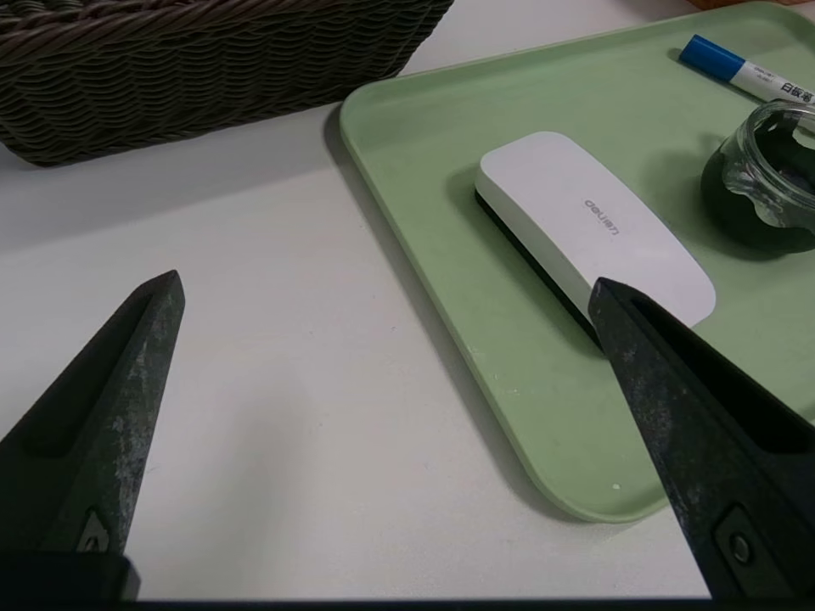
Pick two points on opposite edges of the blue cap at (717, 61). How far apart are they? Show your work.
Physical size ≈ 3.7 cm
Edge pixels: (686, 46), (736, 71)
Size in pixels = sqrt((736 - 686)^2 + (71 - 46)^2) = 56 px
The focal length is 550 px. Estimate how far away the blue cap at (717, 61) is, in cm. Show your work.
Depth = focal length * physical size / size in pixels = 550 * 3.7 / 56 = 36.3 cm
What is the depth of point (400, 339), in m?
0.26
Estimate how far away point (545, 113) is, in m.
0.35
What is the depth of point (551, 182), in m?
0.28
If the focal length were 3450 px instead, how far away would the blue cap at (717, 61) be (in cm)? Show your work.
Depth = focal length * physical size / size in pixels = 3450 * 3.7 / 56 = 227.9 cm
